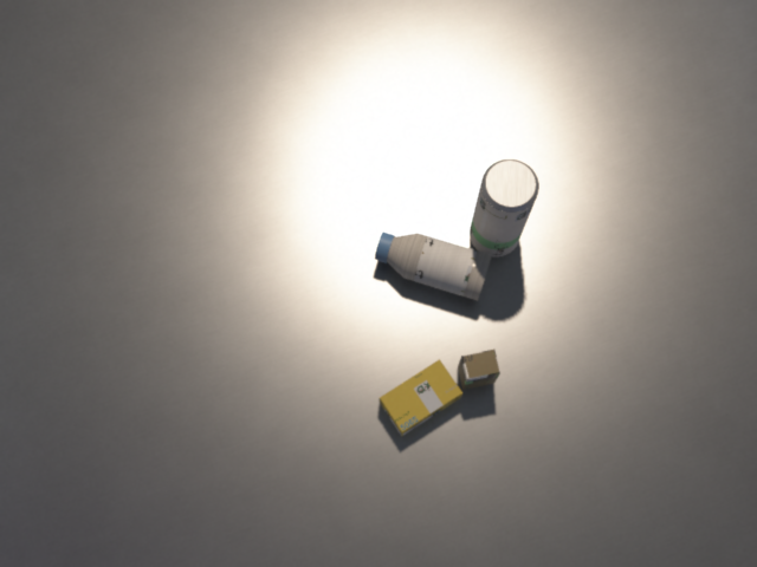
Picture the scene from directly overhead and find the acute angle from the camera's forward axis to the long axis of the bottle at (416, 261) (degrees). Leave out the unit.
70
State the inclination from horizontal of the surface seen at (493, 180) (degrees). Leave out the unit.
1
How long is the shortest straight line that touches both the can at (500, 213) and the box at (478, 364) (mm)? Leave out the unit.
109
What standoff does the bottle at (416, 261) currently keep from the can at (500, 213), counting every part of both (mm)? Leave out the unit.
6
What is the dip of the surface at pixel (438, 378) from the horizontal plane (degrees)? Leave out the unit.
0
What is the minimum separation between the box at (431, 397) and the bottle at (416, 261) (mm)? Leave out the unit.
70
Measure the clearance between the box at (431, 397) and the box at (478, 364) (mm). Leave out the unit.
6
